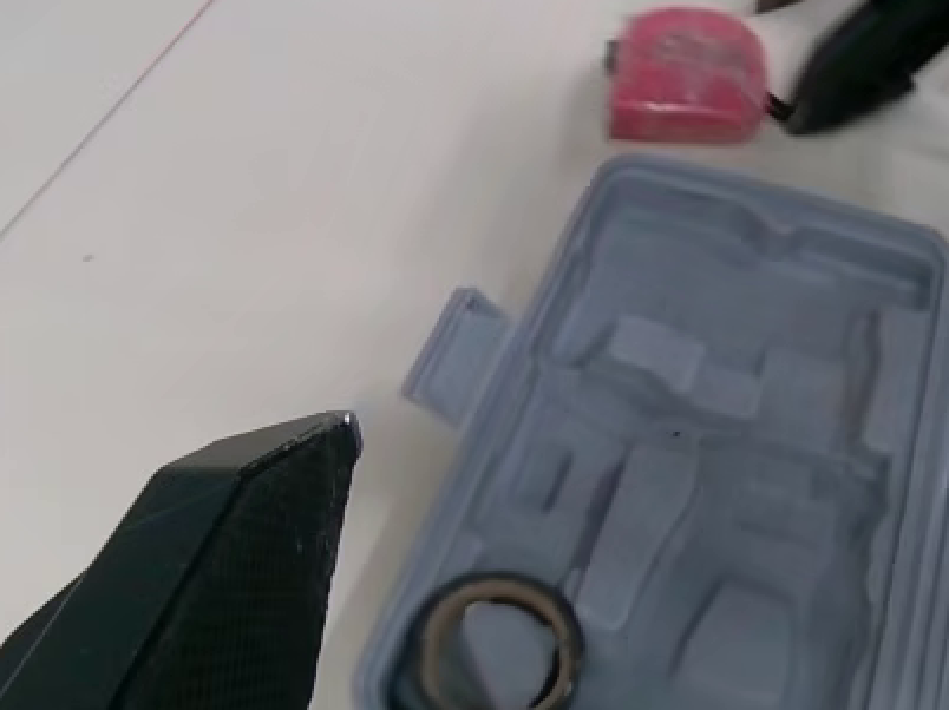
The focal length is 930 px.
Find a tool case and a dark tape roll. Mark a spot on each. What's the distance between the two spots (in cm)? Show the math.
Tool case: at (740, 399), depth ≈ 26.8 cm
Dark tape roll: at (419, 699), depth ≈ 22.3 cm
Difference across the image ≈ 11.0 cm
Depth difference = 26.8 - 22.3 = 4.5 cm
Straight-line distance = sqrt(difference across the image^2 + depth difference^2) = sqrt(11.0^2 + 4.5^2) = 11.9 cm
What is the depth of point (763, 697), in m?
0.23
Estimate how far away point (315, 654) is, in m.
0.09
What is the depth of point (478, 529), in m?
0.25
